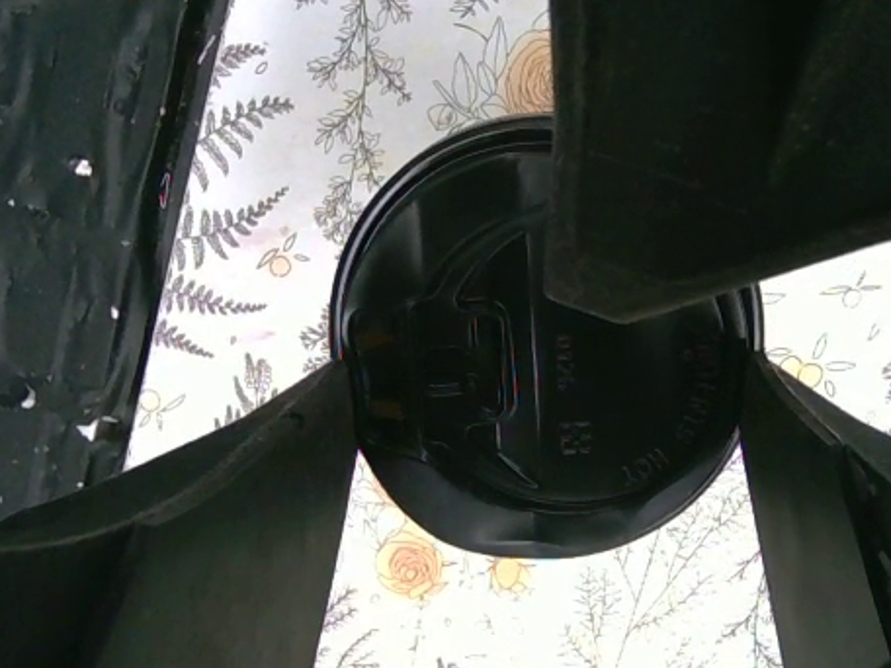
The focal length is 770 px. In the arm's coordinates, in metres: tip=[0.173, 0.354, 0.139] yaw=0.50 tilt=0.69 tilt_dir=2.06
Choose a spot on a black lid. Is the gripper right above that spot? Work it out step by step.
Black lid: pixel (530, 426)
Spot straight below the gripper: (552, 376)
Gap right in the image ≈ -0.004 m
Gap up in the image ≈ -0.007 m
Image right, in the arm's axes = (cos(yaw), sin(yaw)) = (cos(0.50), sin(0.50)) = (0.878, 0.479)
Image up, in the arm's axes = (-sin(yaw), cos(yaw)) = (-0.479, 0.878)
Move = gap right × image right + gap up × image up = -0.004 × (0.878, 0.479) + (-0.007) × (-0.479, 0.878) = (0.000, -0.008) m
Target = tip + move = (0.173, 0.354) + (0.000, -0.008) = (0.173, 0.346) m
Distance to move = √(0.000² + (-0.008)²) = 0.008 m
Lined up (within 0.02 m)? 0.008 < 0.02, so yes
